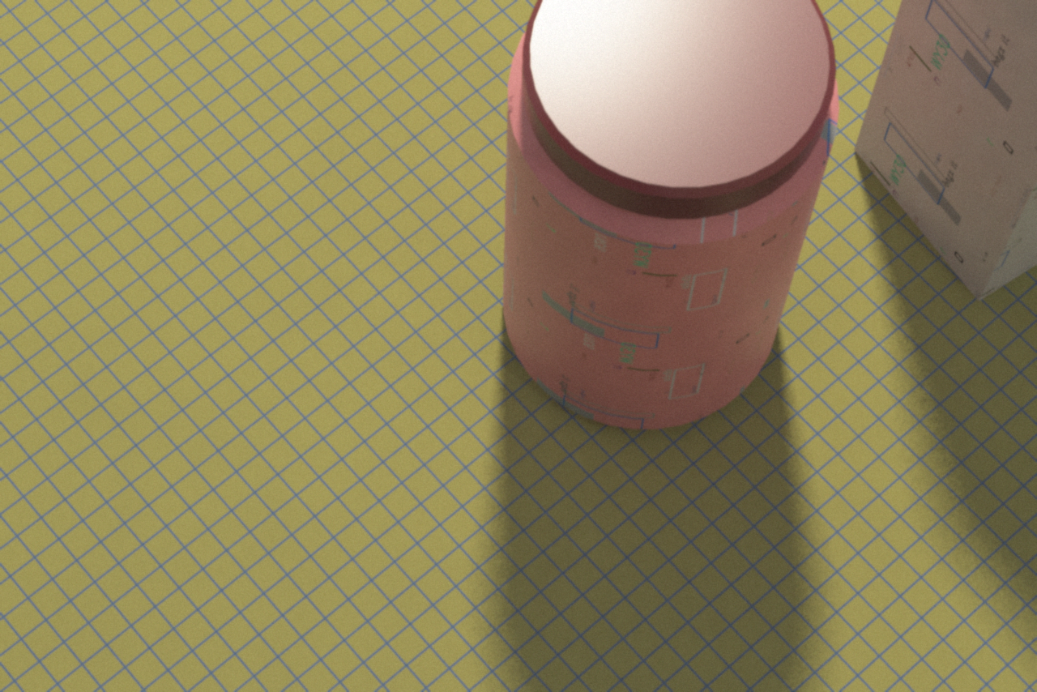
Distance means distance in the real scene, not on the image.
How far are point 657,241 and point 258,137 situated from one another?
0.660 feet

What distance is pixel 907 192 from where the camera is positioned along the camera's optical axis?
687 millimetres

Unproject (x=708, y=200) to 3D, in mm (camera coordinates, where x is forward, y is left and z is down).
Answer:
(533, -46, -35)

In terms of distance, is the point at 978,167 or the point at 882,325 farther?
the point at 882,325

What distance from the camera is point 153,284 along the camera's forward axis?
682mm

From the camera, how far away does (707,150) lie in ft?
1.751

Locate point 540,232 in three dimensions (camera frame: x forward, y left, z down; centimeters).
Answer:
(57.5, -0.6, -3.0)

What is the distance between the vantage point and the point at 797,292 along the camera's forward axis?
684mm

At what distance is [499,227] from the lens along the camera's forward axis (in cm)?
69.2

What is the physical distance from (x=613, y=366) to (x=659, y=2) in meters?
0.115

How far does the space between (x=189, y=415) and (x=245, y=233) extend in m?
0.063

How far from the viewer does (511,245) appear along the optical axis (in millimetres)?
613

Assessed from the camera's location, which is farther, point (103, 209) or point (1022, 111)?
point (103, 209)

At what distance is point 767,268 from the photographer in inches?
22.81

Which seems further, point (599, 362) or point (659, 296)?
point (599, 362)

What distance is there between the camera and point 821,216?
2.280 ft
